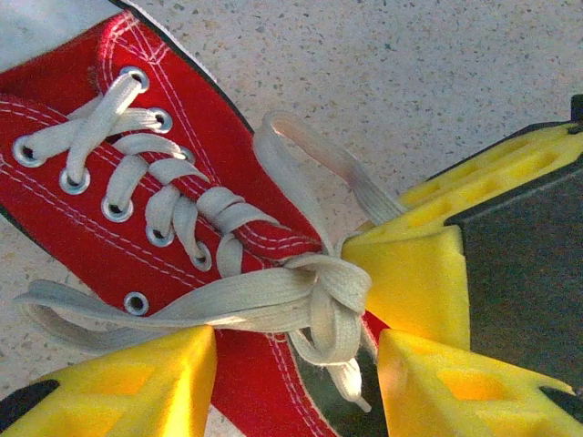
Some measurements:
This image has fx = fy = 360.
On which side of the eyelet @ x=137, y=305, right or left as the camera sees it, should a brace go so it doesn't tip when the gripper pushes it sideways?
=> Left.
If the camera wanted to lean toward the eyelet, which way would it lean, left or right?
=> Left.
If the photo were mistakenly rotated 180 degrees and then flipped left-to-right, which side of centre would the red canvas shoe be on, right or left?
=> Left.
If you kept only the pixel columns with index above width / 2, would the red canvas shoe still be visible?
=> No.
